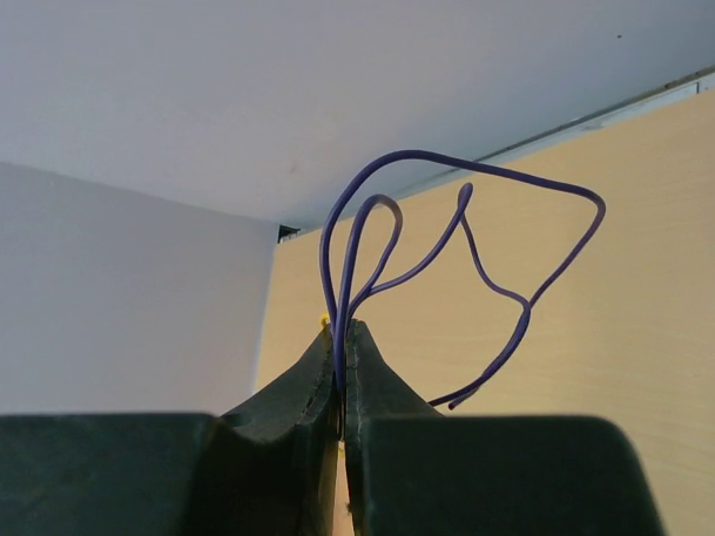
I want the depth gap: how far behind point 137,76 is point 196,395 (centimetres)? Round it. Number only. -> 33
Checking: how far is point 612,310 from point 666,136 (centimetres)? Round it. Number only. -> 10
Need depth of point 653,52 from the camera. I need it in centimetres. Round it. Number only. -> 27
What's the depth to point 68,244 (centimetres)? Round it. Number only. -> 66
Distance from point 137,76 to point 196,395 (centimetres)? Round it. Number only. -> 49
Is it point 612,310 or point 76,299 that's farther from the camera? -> point 76,299
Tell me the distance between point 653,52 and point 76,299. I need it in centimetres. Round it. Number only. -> 71
